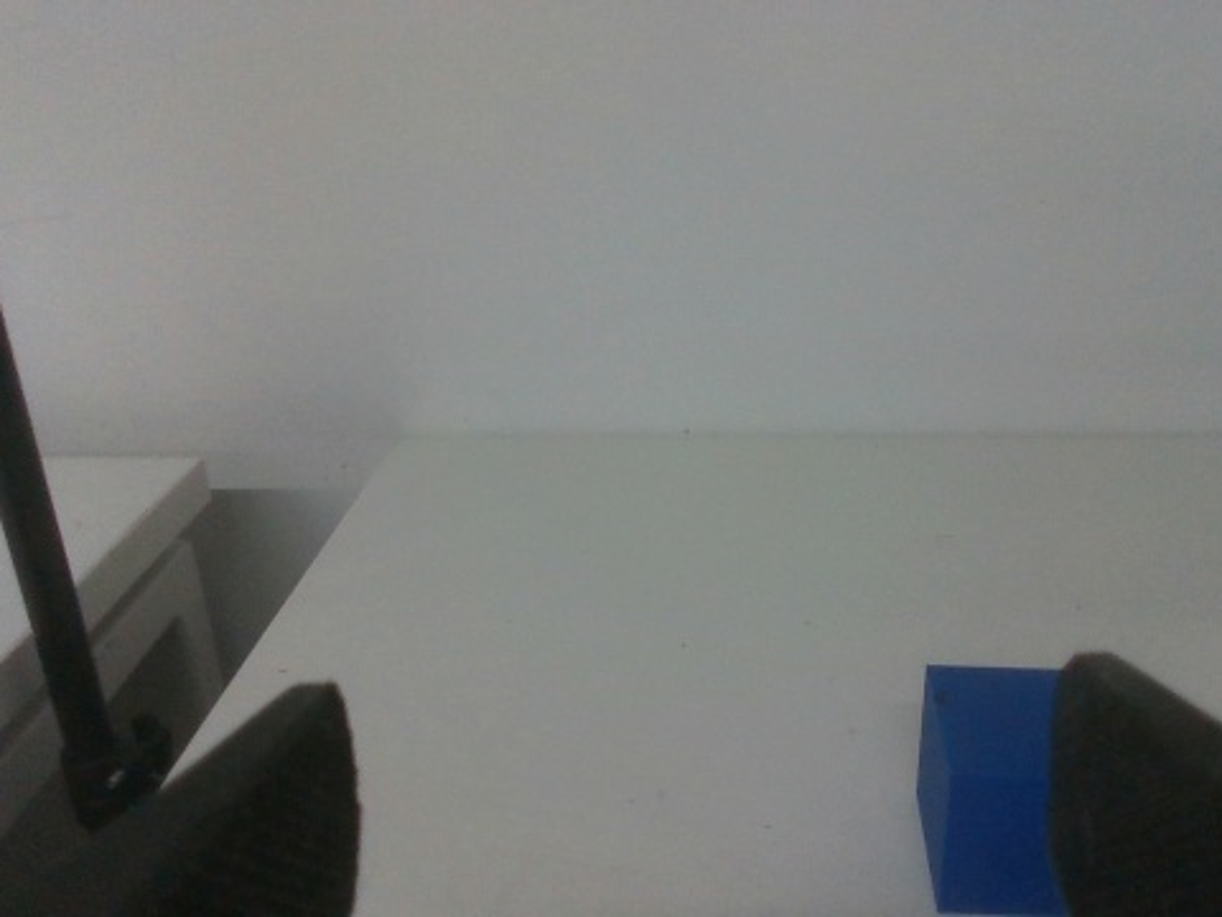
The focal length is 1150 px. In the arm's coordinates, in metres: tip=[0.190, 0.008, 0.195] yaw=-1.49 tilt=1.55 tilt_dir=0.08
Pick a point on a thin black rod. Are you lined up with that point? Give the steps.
Thin black rod: at (1, 436)
Spot straight below the gripper: below the image
Error right in the image ~ -0.259 m
Error up in the image ~ 0.313 m
Image right, in the arm's axes = (cos(yaw), sin(yaw)) = (cos(-1.49), sin(-1.49)) = (0.081, -0.997)
Image up, in the arm's axes = (-sin(yaw), cos(yaw)) = (0.997, 0.081)
Move = error right * image right + error up * image up = -0.259 * (0.081, -0.997) + 0.313 * (0.997, 0.081) = (0.291, 0.284) m
New position = tip + move = (0.190, 0.008) + (0.291, 0.284) = (0.481, 0.292) m
Distance to move = sqrt(0.291**2 + 0.284**2) = 0.407 m
Lined up (within 0.02 m)? 0.407 >= 0.02, so no
